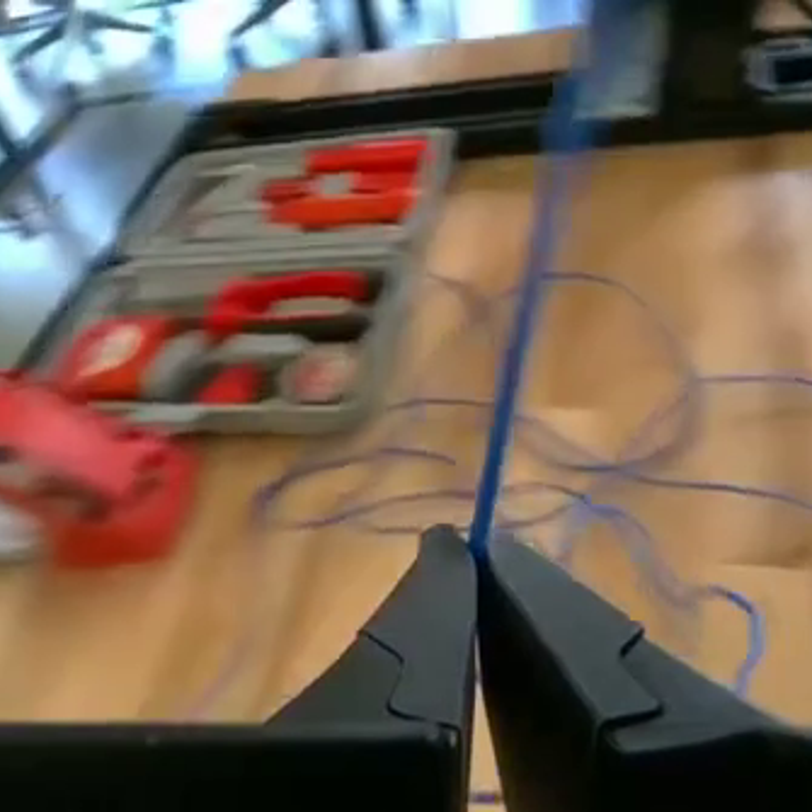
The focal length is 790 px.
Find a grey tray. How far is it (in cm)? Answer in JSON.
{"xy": [153, 238], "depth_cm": 53.2}
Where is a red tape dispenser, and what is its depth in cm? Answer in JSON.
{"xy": [20, 476], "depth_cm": 34.1}
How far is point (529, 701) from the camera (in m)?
0.074
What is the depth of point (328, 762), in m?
0.035
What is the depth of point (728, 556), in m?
0.308
